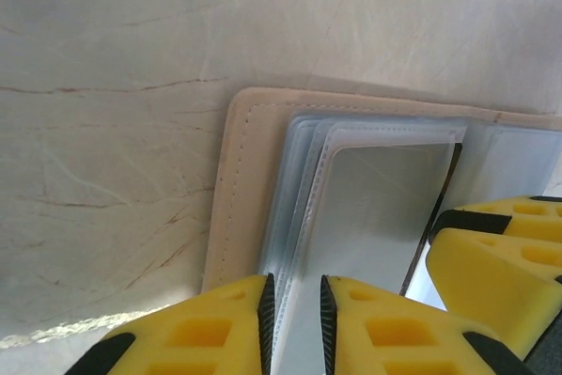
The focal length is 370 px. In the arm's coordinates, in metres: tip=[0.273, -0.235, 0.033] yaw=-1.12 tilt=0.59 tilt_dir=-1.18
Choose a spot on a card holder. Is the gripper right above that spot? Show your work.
Card holder: at (233, 191)
Going straight down, the gripper lands at: (272, 264)
Error right in the image ≈ -0.008 m
Error up in the image ≈ 0.026 m
Image right, in the arm's axes = (cos(yaw), sin(yaw)) = (cos(-1.12), sin(-1.12)) = (0.436, -0.900)
Image up, in the arm's axes = (-sin(yaw), cos(yaw)) = (0.900, 0.436)
Move = error right * image right + error up * image up = -0.008 * (0.436, -0.900) + 0.026 * (0.900, 0.436) = (0.020, 0.019) m
Goal = tip + move = (0.273, -0.235) + (0.020, 0.019) = (0.293, -0.216) m
Distance to move = sqrt(0.020^2 + 0.019^2) = 0.028 m
Lined up (within 0.02 m)? 0.028 >= 0.02, so no
